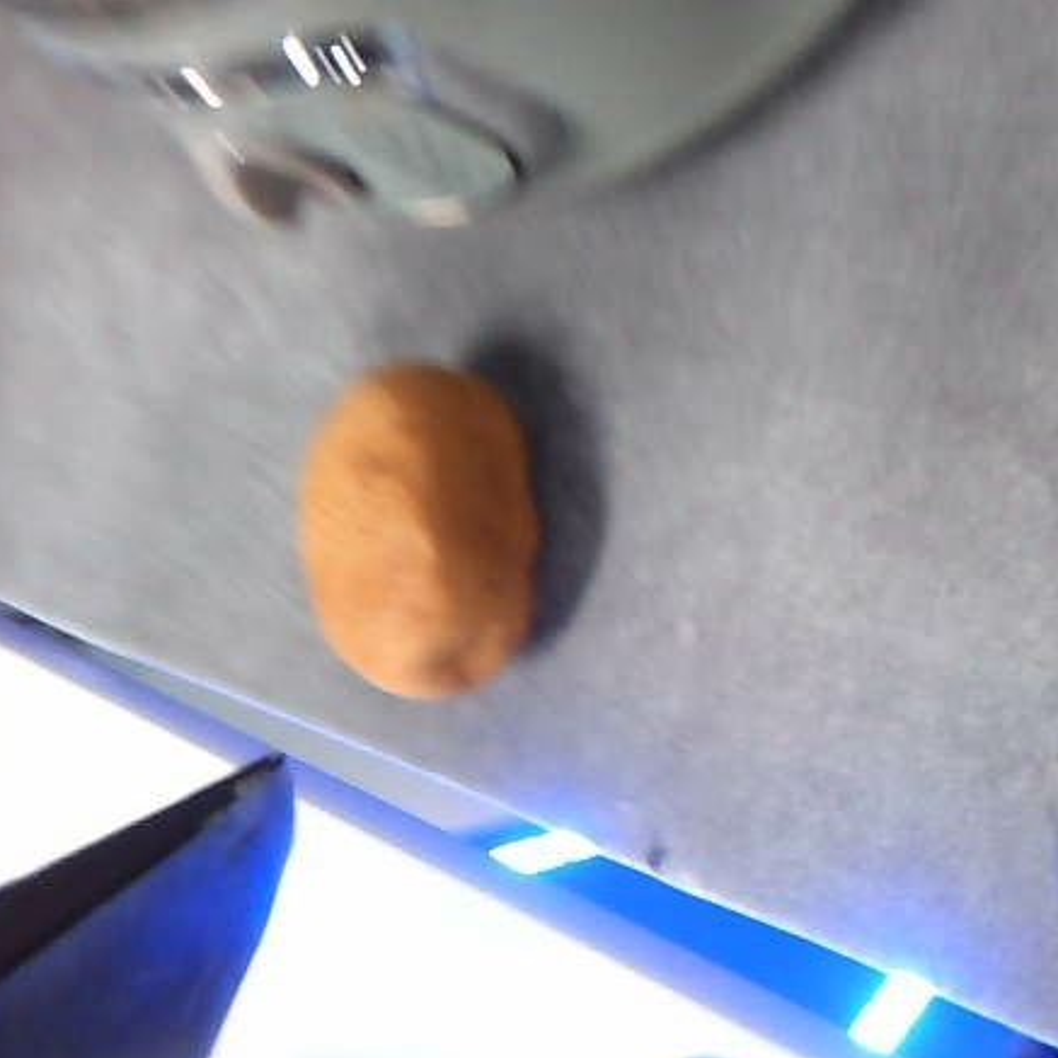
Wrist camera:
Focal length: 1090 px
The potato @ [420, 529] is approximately 6.7 centimetres in width.
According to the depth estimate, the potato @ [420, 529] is 28.1 centimetres from the camera.
